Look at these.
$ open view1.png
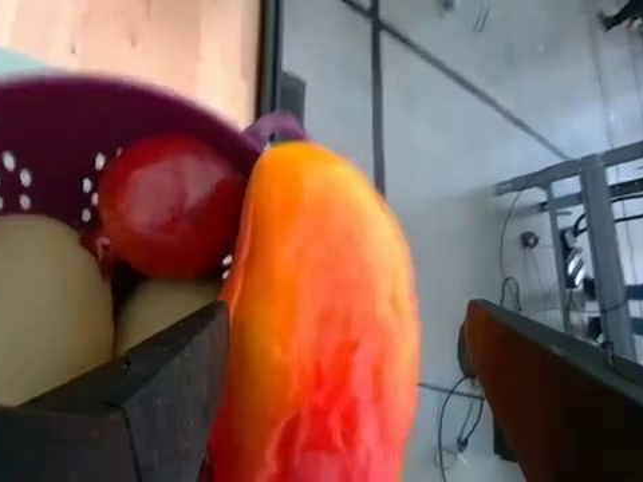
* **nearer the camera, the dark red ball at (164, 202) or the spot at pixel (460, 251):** the dark red ball at (164, 202)
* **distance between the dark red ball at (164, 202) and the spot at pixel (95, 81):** 0.04 m
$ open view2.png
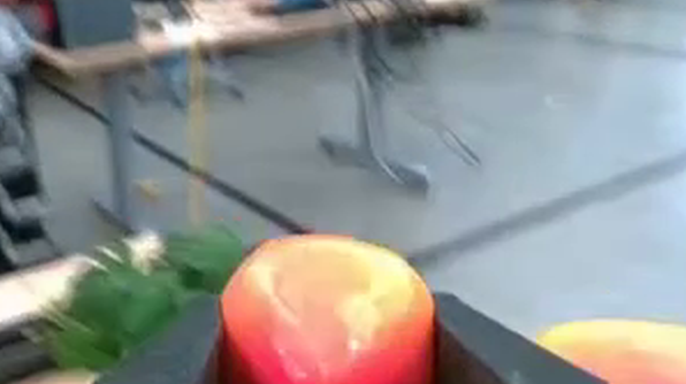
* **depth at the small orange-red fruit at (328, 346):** 0.09 m
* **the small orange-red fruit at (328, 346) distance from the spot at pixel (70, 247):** 2.72 m
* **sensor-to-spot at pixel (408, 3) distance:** 2.97 m
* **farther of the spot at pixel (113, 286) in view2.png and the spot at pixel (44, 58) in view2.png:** the spot at pixel (44, 58) in view2.png
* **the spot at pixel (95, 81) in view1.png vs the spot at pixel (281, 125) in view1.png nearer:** the spot at pixel (95, 81) in view1.png
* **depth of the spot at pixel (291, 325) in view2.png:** 0.09 m
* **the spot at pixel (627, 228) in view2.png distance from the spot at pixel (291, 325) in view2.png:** 2.91 m
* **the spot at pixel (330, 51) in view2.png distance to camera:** 5.39 m
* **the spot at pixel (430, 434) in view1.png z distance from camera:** 1.82 m
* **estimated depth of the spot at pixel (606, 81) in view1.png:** 4.61 m
